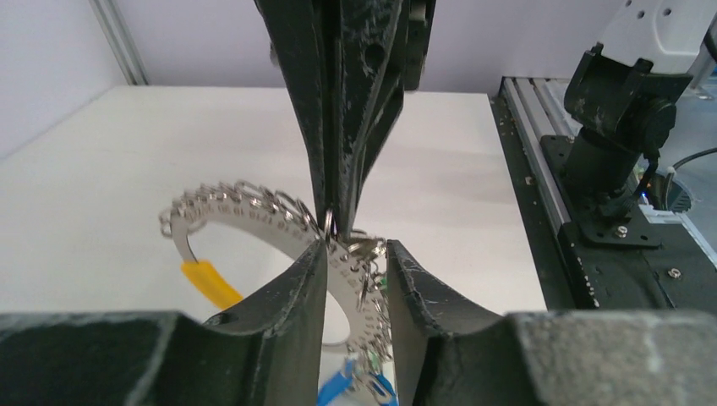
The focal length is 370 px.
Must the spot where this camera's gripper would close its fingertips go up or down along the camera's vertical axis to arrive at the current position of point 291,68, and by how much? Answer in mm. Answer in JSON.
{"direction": "up", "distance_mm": 67}

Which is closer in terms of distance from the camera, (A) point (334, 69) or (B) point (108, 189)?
(A) point (334, 69)

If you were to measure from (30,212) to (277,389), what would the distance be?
519mm

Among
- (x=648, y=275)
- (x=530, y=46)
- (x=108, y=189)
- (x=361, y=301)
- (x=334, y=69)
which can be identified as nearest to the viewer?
(x=334, y=69)

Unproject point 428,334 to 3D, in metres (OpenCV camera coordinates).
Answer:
(0.011, 0.021, 0.060)

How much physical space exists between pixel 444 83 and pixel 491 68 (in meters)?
0.086

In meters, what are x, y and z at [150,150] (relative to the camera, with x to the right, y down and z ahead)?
(-0.302, -0.080, 0.520)

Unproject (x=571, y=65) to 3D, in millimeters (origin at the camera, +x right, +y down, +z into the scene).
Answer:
(371, -247, 636)

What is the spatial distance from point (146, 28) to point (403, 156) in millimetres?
574

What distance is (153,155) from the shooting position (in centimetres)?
51.0

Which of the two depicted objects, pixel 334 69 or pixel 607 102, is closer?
pixel 334 69

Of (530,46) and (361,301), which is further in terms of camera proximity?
(530,46)

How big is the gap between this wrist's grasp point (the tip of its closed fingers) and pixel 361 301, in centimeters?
3.9

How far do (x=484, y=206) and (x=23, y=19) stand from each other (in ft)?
2.285

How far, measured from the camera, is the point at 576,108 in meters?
0.361

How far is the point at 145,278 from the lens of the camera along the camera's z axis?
0.347m

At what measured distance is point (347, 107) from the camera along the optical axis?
13.6cm

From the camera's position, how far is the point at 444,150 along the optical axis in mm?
497

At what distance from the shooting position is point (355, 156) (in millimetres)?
146

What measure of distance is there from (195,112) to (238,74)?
6.55 inches

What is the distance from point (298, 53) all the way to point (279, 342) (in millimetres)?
103

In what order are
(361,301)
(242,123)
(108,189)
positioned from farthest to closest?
1. (242,123)
2. (108,189)
3. (361,301)

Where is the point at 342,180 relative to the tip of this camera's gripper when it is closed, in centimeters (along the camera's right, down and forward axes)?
(-0.5, -2.8, 0.0)

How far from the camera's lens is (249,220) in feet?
0.549

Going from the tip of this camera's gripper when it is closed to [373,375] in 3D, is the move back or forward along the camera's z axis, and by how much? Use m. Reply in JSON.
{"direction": "forward", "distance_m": 0.070}

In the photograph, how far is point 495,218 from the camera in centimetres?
39.7

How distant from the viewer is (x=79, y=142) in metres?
0.540
